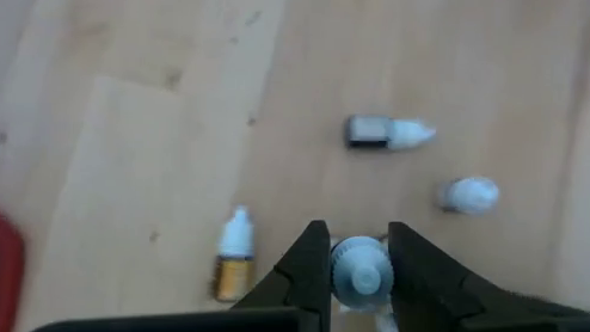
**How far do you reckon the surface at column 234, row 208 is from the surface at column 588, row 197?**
About 20.5 cm.

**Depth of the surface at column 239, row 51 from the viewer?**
22.3 cm or so.

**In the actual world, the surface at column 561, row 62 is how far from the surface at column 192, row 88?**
Just about 22.0 cm.

